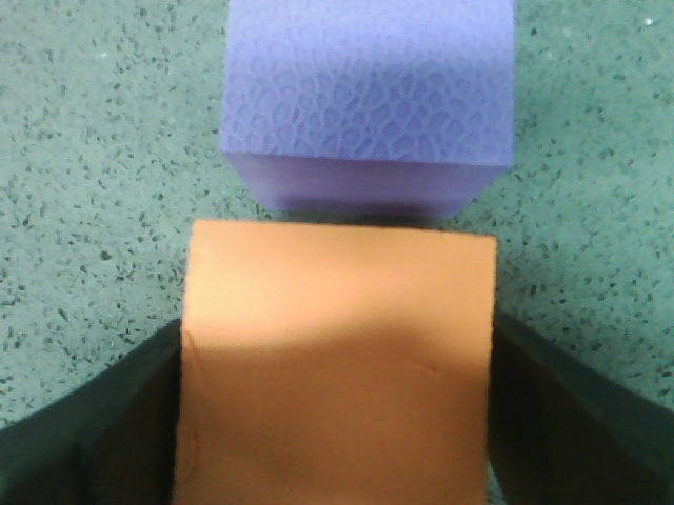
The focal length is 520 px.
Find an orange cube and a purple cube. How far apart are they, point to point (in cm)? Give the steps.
Orange cube: at (337, 283), depth ≈ 10.0 cm
Purple cube: at (368, 94), depth ≈ 10.8 cm
Offset across the image ≈ 3.9 cm
Depth offset = 10.8 − 10.0 = 0.8 cm
Total distance = √(offset across the image² + depth offset²) = √(3.9² + 0.8²) = 4.0 cm
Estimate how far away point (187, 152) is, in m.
0.169
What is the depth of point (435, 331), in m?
0.099
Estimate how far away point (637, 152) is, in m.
0.165
